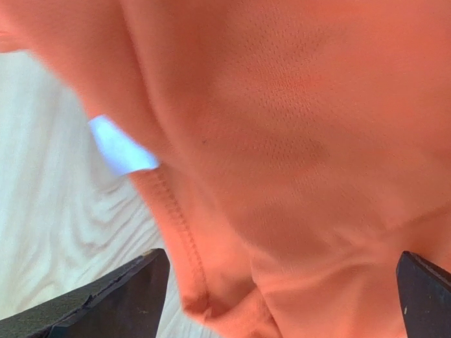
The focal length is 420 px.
Please estimate how far the orange cloth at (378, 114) lies ahead of the gripper tips along its pointing axis. -> about 0.036 m
Looking at the image, is the orange cloth situated on the gripper's left or right? -> right
